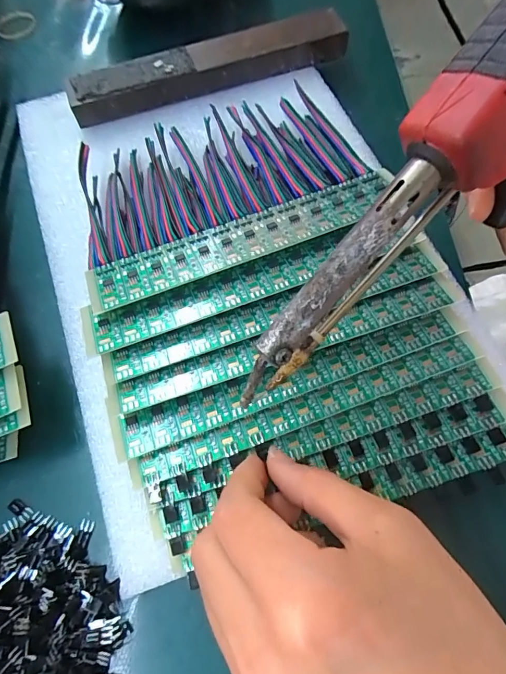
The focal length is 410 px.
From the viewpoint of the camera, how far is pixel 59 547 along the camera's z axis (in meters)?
0.18

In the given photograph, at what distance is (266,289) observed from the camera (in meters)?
0.19

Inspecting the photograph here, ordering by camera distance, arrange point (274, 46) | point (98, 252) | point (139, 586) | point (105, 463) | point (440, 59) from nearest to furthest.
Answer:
point (139, 586) < point (105, 463) < point (98, 252) < point (274, 46) < point (440, 59)

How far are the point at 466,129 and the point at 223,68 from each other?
0.668 ft

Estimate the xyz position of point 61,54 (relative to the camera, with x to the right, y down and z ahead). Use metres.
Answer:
(-0.154, -0.225, 0.339)

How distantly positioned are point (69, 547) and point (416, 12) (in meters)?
1.72

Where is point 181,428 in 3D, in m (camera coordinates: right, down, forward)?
(-0.032, 0.041, 0.177)

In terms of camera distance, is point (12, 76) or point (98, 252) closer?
point (98, 252)

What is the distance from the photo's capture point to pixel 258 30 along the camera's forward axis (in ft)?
0.93

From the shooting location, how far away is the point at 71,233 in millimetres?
244

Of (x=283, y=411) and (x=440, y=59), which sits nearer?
(x=283, y=411)

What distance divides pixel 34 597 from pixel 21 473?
5.9 cm

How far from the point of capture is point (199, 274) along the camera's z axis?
0.631 feet

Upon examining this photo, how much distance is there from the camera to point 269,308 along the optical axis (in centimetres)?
19.3

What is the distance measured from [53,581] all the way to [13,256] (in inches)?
7.38

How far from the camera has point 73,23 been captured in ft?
1.16

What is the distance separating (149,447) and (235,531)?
0.229 feet

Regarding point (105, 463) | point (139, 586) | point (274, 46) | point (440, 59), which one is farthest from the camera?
point (440, 59)

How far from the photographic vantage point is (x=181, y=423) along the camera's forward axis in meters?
0.18

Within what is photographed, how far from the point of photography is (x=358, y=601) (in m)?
0.10

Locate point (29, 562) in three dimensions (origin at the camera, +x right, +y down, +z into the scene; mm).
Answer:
(-100, 101, 172)

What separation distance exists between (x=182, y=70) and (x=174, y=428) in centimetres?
23.3
